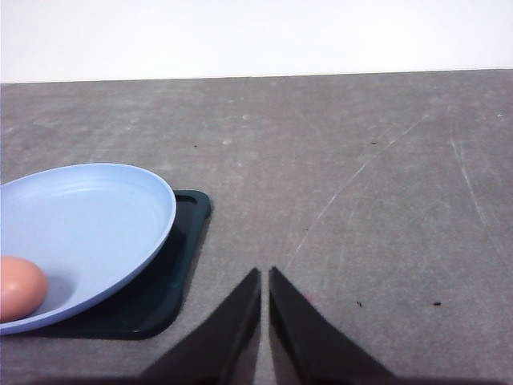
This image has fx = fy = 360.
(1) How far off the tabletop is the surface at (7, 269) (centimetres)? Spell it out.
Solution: Four centimetres
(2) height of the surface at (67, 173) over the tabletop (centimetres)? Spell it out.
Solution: Three centimetres
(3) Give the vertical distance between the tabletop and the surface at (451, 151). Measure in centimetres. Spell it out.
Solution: Zero centimetres
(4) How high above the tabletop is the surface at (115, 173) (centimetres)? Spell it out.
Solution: Three centimetres
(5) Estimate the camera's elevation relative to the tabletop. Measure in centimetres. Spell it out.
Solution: Twenty-one centimetres
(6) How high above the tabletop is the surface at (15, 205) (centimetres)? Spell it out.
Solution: Two centimetres
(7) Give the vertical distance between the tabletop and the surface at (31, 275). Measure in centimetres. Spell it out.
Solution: Four centimetres
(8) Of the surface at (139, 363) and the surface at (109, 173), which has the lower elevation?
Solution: The surface at (139, 363)
